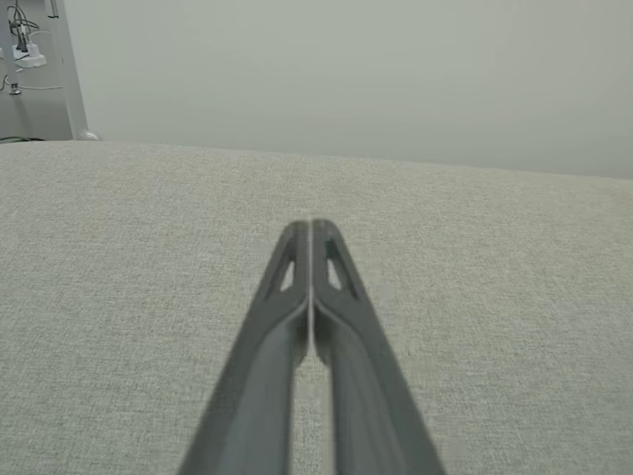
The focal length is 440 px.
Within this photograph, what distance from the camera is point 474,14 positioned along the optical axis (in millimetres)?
570

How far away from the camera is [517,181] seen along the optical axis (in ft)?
1.48

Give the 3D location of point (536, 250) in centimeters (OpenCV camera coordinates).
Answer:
(16.8, 0.9, 34.4)

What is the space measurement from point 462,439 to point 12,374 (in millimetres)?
230

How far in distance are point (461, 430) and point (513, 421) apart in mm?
29

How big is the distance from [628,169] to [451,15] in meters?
0.40

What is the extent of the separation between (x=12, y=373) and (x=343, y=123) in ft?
1.82

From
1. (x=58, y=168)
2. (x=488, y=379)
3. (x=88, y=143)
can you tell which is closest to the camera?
(x=488, y=379)

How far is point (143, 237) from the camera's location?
311 mm

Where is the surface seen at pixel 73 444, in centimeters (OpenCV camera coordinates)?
(-11.2, 9.5, 19.9)

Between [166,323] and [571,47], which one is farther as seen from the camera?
[571,47]

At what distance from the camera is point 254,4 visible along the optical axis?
1.851 feet

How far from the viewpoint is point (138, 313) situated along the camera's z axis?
25.8 cm

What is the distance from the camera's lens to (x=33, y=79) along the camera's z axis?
4.948ft

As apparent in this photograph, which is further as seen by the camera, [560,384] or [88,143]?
[88,143]

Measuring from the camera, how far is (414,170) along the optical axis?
44.8cm

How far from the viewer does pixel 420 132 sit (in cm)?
68.1

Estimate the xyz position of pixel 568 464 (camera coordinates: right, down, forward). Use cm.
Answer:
(11.9, 10.8, 21.8)

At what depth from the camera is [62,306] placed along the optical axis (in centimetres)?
25.6

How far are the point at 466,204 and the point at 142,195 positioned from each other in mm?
280

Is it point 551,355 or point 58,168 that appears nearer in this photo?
point 551,355

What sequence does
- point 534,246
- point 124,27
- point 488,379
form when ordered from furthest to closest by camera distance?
point 124,27, point 534,246, point 488,379

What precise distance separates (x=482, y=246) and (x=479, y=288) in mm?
49
